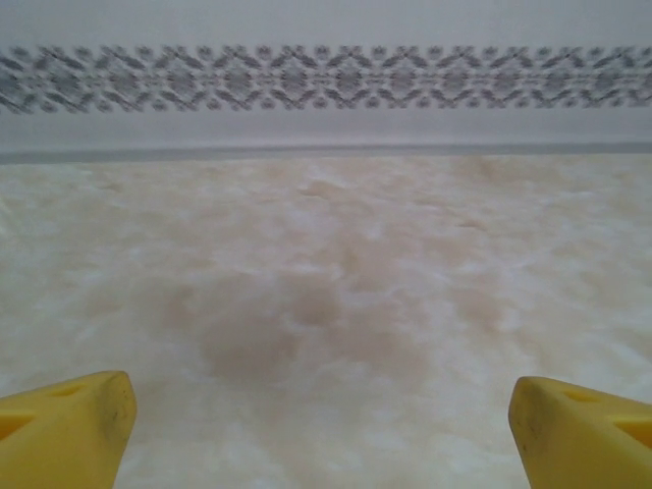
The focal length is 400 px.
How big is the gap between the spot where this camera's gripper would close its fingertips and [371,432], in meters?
0.191

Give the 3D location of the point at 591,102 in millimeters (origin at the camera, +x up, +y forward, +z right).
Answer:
(174, 472, 324)

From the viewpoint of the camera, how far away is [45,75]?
1.342 feet

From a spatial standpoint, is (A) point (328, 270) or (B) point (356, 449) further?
(A) point (328, 270)

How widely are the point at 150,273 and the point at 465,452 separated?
27.7 centimetres

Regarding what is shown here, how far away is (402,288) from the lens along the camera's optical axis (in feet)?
1.112

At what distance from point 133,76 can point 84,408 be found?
0.428 metres

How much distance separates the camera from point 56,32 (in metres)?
0.382

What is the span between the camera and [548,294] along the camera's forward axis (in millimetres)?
337

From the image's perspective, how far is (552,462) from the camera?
78 millimetres

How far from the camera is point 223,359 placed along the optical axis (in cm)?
29.3

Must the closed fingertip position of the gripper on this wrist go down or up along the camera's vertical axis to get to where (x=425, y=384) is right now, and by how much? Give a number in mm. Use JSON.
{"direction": "down", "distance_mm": 62}

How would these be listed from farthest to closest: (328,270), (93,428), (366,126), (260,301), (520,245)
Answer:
(366,126)
(520,245)
(328,270)
(260,301)
(93,428)

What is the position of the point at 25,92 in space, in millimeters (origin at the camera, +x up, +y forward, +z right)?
(165, 419, -311)

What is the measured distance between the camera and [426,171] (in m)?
0.446

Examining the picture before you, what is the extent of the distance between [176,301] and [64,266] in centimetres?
11.2

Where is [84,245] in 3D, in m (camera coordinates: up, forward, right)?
(0.003, 0.363, -0.215)

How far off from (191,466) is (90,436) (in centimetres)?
19.7

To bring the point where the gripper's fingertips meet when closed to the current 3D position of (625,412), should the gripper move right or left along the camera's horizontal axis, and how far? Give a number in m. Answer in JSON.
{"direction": "right", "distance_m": 0.054}

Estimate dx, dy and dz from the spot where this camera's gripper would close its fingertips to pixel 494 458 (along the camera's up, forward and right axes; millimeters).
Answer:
(-99, 158, 110)

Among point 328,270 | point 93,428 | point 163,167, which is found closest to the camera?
point 93,428

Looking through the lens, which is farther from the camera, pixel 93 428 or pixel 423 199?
pixel 423 199

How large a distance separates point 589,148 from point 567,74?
3.91 inches

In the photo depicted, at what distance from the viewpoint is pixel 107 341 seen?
29.9 cm

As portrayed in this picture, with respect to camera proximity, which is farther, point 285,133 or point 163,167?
point 285,133

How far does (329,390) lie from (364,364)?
0.033 metres

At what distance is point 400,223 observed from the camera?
1.282 feet
